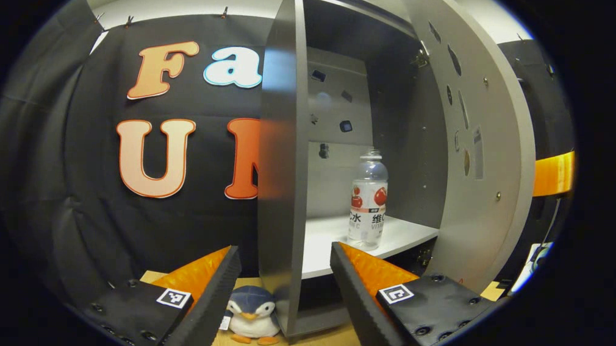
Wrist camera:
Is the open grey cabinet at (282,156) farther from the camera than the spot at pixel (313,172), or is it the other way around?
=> That would be the spot at pixel (313,172).
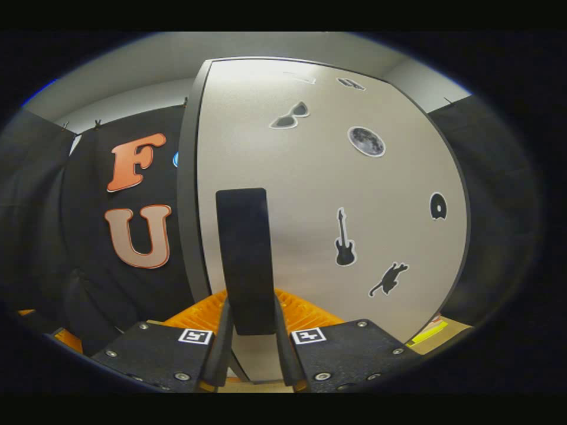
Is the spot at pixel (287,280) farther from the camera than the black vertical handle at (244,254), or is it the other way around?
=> That would be the spot at pixel (287,280).
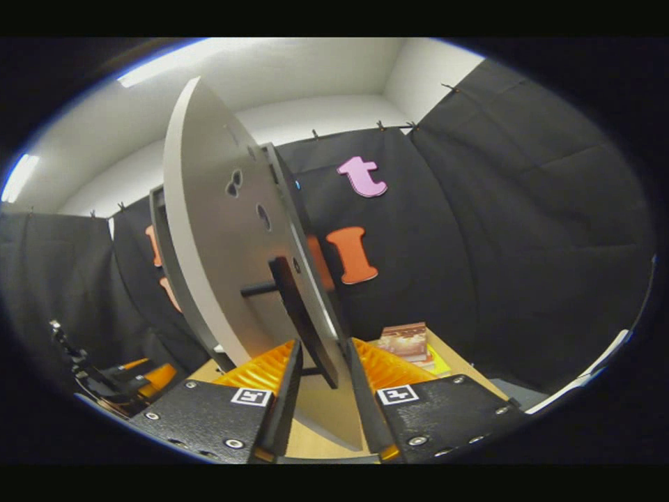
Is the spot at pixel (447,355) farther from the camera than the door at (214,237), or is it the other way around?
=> That would be the spot at pixel (447,355).
